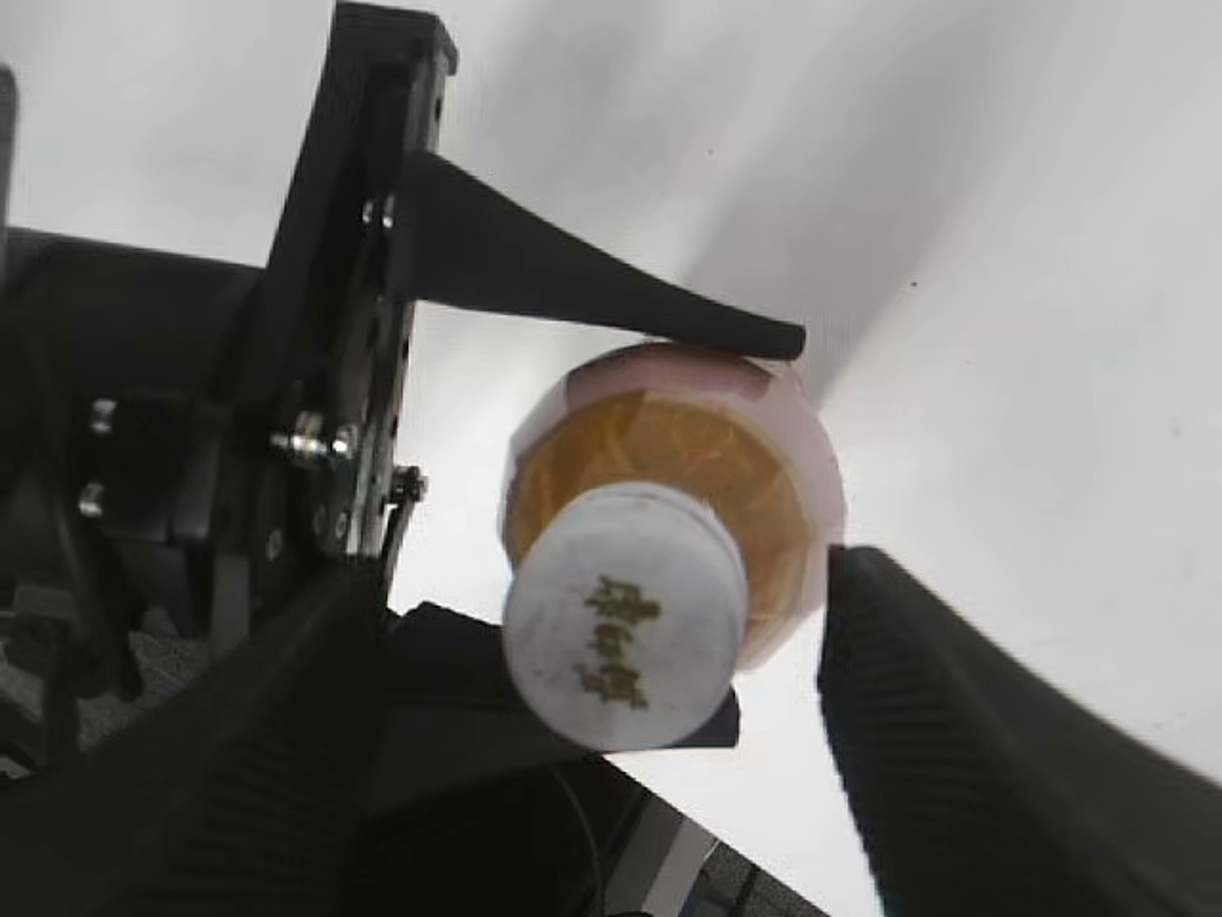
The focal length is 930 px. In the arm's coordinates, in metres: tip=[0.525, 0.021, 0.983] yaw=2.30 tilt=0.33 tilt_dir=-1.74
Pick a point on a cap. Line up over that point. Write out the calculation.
Cap: at (625, 616)
Spot straight below the gripper: (606, 618)
Gap right in the picture ~ 0.004 m
Gap up in the picture ~ 0.004 m
Picture right, in the arm's axes = (cos(yaw), sin(yaw)) = (cos(2.30), sin(2.30)) = (-0.666, 0.746)
Picture up, in the arm's axes = (-sin(yaw), cos(yaw)) = (-0.746, -0.666)
Move = gap right * picture right + gap up * picture up = 0.004 * (-0.666, 0.746) + 0.004 * (-0.746, -0.666) = (-0.006, 0.000) m
Target = tip + move = (0.525, 0.021) + (-0.006, 0.000) = (0.519, 0.021) m
Length of the move = sqrt((-0.006)**2 + 0.000**2) = 0.006 m
Lined up to begin with (within 0.02 m)? 0.006 < 0.02, so yes
